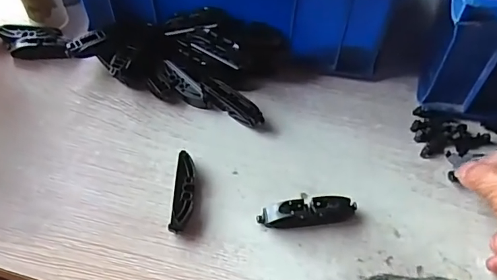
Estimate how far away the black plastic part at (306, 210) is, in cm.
38.9
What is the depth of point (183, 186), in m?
0.396
